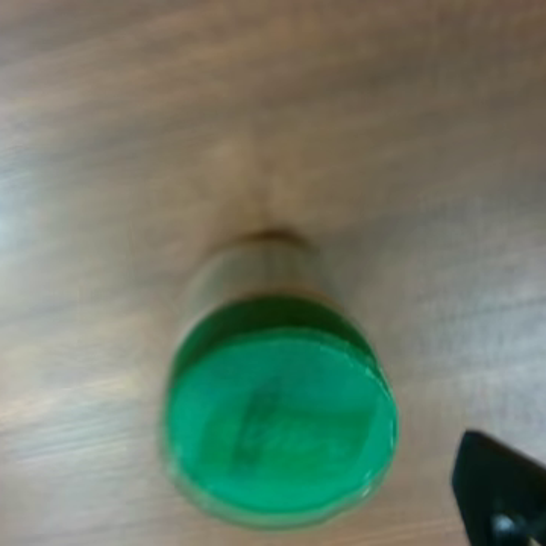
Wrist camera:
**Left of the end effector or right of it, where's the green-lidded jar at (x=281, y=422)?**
right

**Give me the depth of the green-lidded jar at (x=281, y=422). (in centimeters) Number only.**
12

